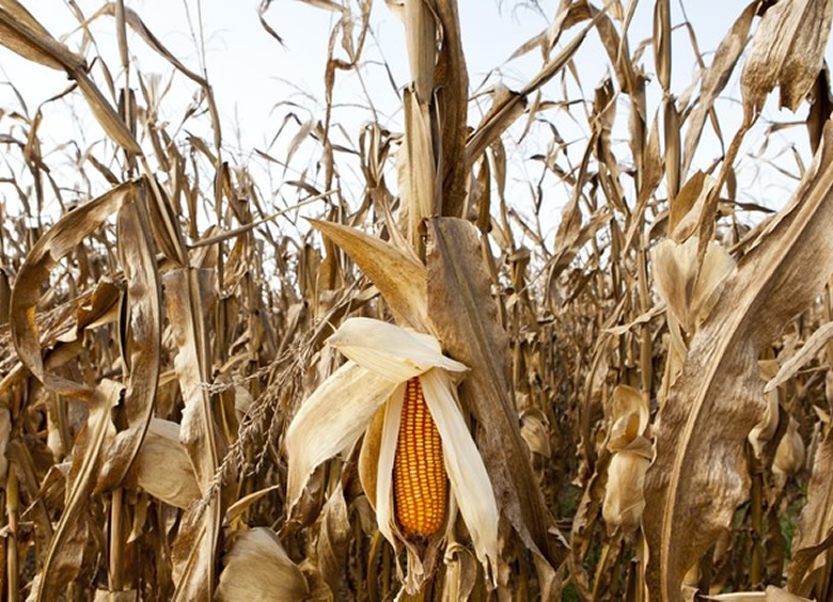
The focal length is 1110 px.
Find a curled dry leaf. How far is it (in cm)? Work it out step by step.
Position in the image: (486, 378)
Endpoints: (438, 218), (553, 567)
Size in the image = sqrt((553 - 438)^2 + (567 - 218)^2) = 367 px
Real size: about 34.0 cm
Distance = focal length * real size / size in the image = 1110 * 34.0 / 367 = 102.8 cm
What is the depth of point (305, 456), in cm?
104.0
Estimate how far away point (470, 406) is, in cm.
103.4
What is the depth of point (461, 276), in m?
1.010
